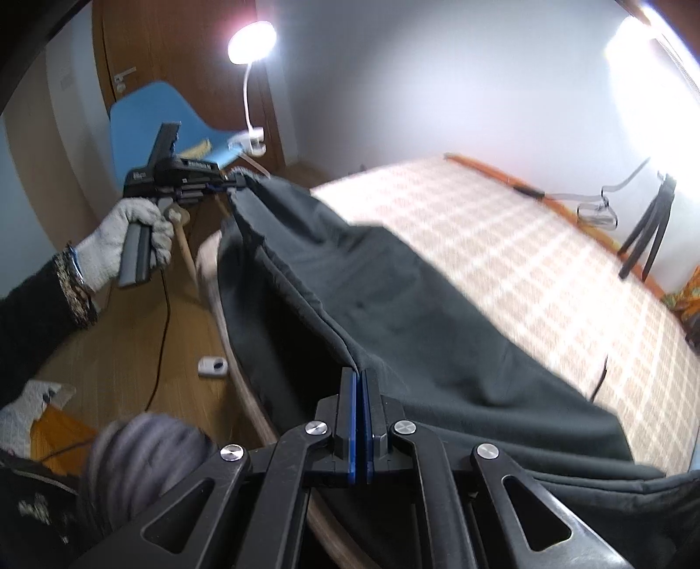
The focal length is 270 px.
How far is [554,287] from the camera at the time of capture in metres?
0.271

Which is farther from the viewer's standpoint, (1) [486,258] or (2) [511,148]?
(2) [511,148]

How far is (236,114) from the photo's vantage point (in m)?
1.074

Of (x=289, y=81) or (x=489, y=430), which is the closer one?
(x=489, y=430)

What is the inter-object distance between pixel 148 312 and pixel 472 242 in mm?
1062

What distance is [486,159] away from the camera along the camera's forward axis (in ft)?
1.888

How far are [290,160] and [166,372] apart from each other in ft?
4.450

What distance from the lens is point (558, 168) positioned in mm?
406

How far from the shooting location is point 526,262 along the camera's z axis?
0.990 feet

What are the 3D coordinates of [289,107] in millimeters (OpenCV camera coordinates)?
(-352, -1109, 1232)

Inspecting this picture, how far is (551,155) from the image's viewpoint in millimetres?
407

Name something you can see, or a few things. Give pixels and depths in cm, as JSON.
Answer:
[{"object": "checked bed", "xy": [503, 244], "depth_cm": 32.5}]

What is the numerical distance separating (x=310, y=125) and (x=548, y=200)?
4.036ft

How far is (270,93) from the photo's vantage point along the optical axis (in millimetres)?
1107

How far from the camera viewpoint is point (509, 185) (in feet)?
1.452

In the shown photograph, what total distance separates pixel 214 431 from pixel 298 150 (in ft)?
4.961

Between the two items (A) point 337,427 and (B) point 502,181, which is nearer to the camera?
(A) point 337,427

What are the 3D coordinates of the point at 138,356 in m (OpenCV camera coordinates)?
(-0.722, 0.190, 0.695)
